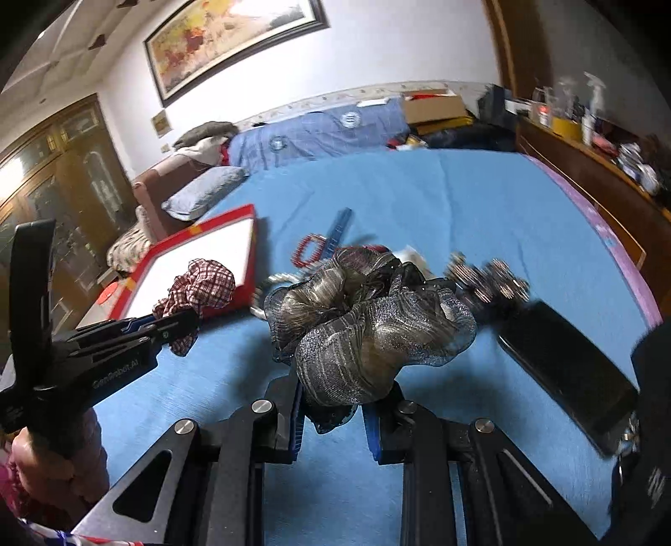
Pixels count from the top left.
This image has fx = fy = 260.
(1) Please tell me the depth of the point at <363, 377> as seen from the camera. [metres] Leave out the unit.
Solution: 0.079
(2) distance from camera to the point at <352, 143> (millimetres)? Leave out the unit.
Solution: 1447
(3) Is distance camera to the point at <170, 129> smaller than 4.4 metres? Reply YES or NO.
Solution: YES
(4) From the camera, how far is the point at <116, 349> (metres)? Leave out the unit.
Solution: 0.109
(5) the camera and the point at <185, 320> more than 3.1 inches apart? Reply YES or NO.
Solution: YES
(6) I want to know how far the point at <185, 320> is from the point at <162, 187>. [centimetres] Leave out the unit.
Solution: 184.7
